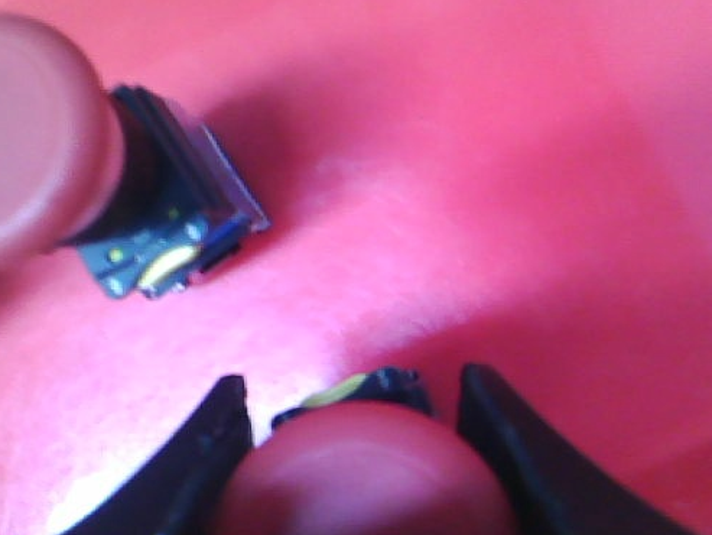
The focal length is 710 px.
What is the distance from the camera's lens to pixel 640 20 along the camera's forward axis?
0.530 feet

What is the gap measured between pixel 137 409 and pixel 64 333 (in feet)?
0.090

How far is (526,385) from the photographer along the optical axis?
0.524ft

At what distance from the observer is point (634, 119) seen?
6.31 inches

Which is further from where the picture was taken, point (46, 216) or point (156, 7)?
point (156, 7)

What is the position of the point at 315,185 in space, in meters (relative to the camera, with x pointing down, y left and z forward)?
(-0.020, 0.010, 0.172)

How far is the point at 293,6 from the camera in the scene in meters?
0.176

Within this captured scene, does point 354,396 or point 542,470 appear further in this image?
point 354,396

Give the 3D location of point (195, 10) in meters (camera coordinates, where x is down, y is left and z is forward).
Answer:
(-0.066, 0.041, 0.180)

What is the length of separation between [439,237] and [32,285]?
103 millimetres

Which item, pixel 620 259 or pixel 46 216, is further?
pixel 620 259

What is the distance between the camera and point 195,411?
10.0cm

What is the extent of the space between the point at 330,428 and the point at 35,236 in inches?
2.00

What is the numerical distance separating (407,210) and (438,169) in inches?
0.47

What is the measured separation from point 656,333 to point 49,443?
0.144 m

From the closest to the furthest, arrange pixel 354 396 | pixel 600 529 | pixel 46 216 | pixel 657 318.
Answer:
pixel 600 529, pixel 46 216, pixel 354 396, pixel 657 318

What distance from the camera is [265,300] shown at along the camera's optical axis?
0.562 feet

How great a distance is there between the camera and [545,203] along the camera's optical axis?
163 mm

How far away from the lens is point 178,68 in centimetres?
18.0

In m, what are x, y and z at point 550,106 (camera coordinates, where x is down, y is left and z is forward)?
(-0.037, -0.045, 0.164)

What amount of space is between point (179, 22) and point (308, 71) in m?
0.037

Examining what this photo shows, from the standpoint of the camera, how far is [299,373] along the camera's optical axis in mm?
168

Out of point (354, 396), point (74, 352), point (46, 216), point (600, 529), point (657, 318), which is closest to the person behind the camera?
point (600, 529)
